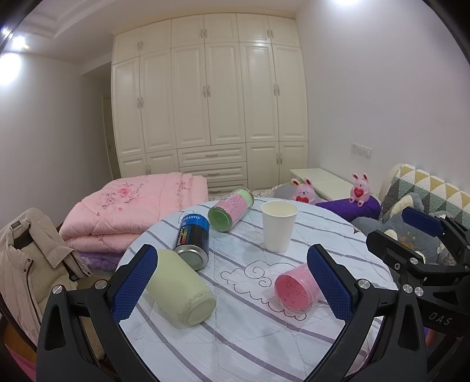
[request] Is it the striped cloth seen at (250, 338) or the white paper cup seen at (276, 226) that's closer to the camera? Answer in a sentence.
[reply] That would be the striped cloth.
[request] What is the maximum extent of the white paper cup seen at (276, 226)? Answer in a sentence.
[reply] My estimate is 10 centimetres.
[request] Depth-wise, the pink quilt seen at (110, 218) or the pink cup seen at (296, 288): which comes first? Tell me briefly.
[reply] The pink cup, I think.
